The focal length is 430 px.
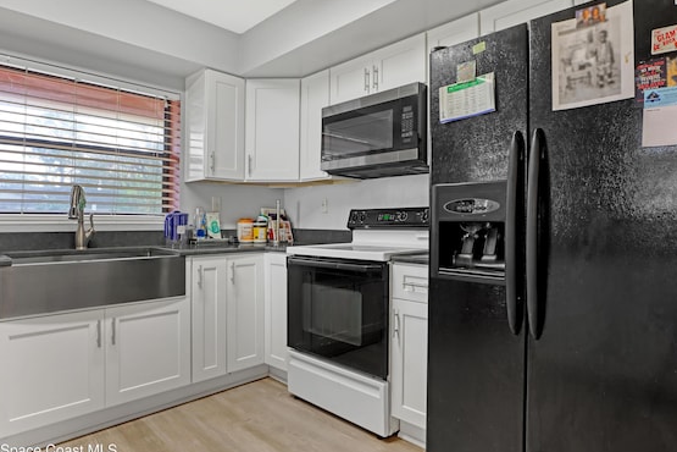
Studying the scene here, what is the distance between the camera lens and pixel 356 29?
2.45 metres

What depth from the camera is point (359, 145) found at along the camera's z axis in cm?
263

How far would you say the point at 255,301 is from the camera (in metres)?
3.01

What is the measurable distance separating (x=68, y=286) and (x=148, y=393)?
764mm

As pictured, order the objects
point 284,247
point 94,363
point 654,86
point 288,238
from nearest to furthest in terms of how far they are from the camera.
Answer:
1. point 654,86
2. point 94,363
3. point 284,247
4. point 288,238

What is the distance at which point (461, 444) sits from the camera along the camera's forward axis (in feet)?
5.09

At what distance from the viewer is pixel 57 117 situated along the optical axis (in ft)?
9.04

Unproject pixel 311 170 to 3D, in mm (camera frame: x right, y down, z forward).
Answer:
(-190, -396, 3075)

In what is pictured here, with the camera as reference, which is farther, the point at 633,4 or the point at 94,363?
the point at 94,363

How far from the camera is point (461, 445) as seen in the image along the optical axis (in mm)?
1552

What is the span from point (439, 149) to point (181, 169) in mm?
2281

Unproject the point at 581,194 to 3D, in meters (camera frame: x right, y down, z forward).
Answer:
(0.70, -0.09, 1.24)

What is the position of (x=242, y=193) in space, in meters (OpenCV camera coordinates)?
(-0.79, -0.27, 3.57)

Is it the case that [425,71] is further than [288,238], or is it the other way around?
[288,238]

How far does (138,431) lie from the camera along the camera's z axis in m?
2.33

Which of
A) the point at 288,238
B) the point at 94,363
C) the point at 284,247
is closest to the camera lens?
the point at 94,363

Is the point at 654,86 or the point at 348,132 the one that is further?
the point at 348,132

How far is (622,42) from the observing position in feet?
3.83

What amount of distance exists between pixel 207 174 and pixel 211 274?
0.73m

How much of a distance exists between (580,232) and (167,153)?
2.87 meters

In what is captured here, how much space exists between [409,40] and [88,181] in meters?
2.24

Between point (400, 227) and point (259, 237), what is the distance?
123 cm

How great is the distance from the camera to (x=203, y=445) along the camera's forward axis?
7.16 ft
